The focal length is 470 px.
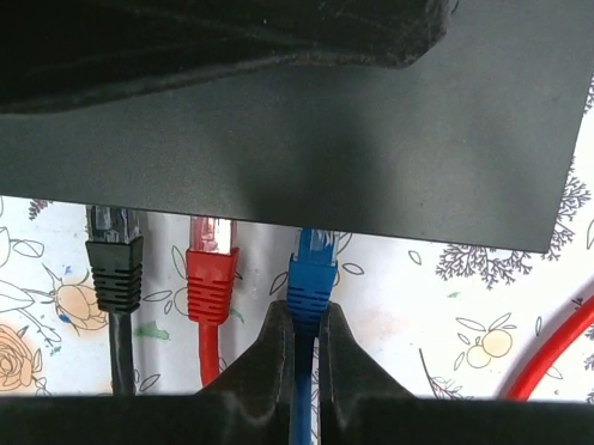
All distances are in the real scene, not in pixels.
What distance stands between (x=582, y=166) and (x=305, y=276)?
3.41 inches

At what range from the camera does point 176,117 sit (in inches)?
4.37

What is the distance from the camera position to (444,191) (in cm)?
11.1

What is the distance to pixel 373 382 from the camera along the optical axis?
0.269 ft

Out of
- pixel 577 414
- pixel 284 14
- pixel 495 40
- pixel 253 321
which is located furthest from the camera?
pixel 253 321

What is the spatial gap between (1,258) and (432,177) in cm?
13.7

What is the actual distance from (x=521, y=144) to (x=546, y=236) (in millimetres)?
24

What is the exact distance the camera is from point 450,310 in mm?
147

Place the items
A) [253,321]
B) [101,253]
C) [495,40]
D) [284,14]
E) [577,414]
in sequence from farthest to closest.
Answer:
1. [253,321]
2. [101,253]
3. [495,40]
4. [284,14]
5. [577,414]

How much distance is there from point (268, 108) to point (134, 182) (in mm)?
37

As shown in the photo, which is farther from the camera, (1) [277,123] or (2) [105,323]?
(2) [105,323]

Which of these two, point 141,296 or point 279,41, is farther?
point 141,296

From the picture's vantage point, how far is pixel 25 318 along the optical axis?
15.9 centimetres

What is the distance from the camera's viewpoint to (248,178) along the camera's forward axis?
11.3cm

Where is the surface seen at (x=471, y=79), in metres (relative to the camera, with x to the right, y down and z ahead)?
(0.039, -0.032, 0.105)

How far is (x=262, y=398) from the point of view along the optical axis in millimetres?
74

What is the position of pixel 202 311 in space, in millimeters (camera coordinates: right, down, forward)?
(-28, 26, 138)

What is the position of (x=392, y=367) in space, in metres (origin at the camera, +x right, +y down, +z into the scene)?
(0.032, 0.049, 0.154)

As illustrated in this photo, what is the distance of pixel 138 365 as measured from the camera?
160 mm

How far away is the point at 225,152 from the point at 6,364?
0.120 m

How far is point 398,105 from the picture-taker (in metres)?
0.107

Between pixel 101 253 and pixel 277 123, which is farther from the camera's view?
pixel 101 253
